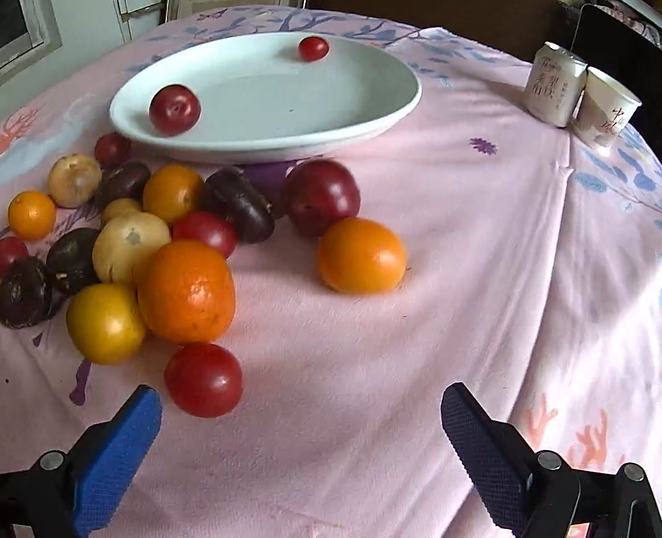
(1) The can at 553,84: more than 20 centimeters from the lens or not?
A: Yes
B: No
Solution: A
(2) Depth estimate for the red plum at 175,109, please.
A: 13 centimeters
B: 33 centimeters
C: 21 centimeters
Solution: C
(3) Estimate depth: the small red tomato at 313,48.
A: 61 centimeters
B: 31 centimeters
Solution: B
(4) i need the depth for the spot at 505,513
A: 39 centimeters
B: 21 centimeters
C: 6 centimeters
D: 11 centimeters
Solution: C
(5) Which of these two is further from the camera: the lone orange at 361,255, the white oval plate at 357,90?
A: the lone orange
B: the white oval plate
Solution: B
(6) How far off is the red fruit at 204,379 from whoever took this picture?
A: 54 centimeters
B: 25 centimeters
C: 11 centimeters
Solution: C
